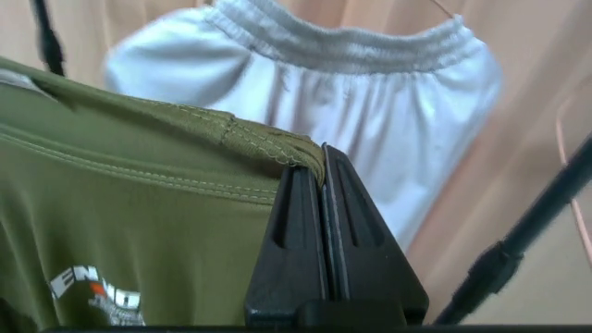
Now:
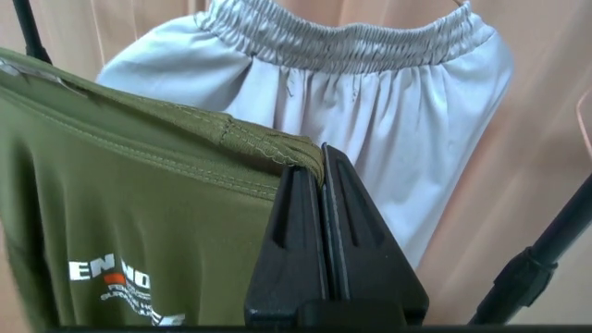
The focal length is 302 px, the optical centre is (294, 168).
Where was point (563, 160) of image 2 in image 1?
[540, 168]
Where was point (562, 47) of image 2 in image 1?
[544, 62]
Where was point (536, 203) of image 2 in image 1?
[513, 207]
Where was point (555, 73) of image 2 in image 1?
[536, 86]
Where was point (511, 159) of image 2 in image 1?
[493, 164]
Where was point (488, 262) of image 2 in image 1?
[467, 260]
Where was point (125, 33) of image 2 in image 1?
[132, 20]
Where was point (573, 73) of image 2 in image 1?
[553, 87]
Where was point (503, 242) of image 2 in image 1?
[481, 242]
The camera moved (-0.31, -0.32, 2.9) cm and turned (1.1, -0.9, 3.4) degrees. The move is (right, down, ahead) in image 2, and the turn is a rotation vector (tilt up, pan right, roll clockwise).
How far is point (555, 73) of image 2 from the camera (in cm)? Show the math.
In image 1: (536, 86)
Lens distortion: small
Without the rotation = (536, 86) rotated by (-1.1, 0.9, -3.4) degrees = (537, 77)
Disparity in x = 537 - 555 = -18 px
Pixels from centre = 537 - 294 = 243 px
Depth = (focal length × move right - pixels from centre × move ahead) / disparity = (302 × (-0.31) - 243 × 2.9) / (-18) = (-93.62 - 704.7) / (-18) = -798.32 / (-18) = 44.4 cm
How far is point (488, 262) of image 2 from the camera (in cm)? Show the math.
In image 1: (467, 260)
Lens distortion: small
Without the rotation = (467, 260) rotated by (-1.1, 0.9, -3.4) degrees = (480, 257)
Disparity in x = 480 - 488 = -8 px, too small to triangulate
Depth ≈ 64.5 cm
